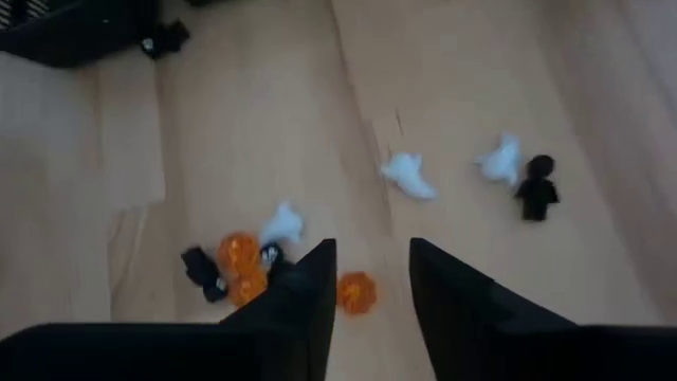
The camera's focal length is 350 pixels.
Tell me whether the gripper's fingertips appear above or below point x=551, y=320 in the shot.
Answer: above
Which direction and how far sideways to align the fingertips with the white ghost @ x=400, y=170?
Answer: 2 centimetres right
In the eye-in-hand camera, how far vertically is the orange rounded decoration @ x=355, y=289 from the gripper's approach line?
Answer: 6 centimetres down
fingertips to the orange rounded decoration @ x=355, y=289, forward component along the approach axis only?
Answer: 6 centimetres
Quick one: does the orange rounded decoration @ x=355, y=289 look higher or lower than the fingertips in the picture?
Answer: lower
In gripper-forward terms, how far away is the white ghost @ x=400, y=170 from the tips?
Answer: 9 centimetres
